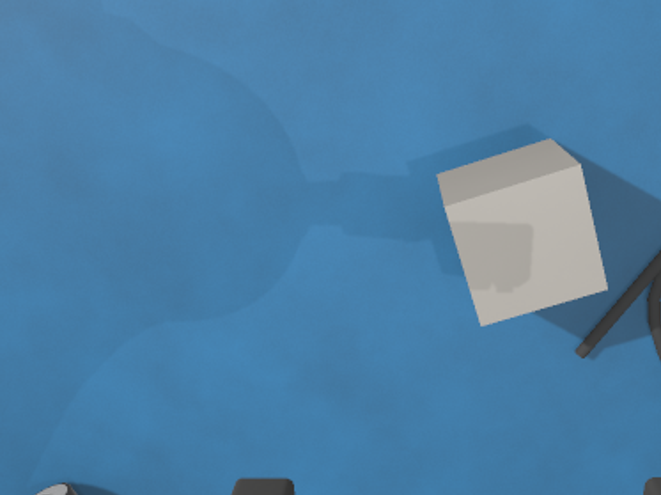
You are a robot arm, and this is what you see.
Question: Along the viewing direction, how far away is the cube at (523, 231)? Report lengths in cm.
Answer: 20.7 cm.

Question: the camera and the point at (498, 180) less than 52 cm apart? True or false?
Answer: True.

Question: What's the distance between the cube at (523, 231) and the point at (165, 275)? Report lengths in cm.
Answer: 14.1 cm.

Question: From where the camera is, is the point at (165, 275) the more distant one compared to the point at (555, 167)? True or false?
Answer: True.

